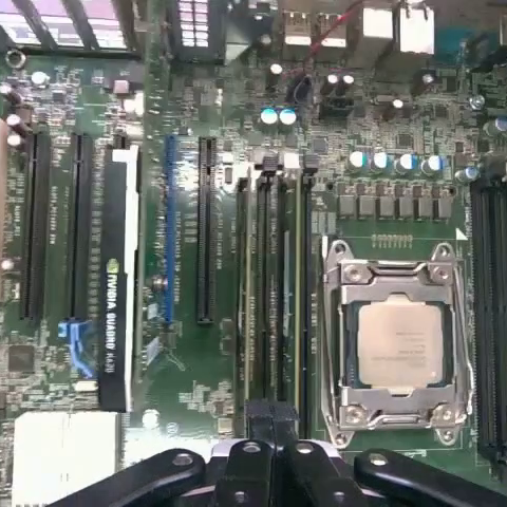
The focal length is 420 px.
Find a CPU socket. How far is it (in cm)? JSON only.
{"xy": [395, 348], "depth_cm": 20.5}
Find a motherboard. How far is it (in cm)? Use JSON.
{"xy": [207, 200], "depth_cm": 20.8}
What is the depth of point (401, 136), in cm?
22.1
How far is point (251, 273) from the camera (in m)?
0.207
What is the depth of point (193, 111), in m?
0.213
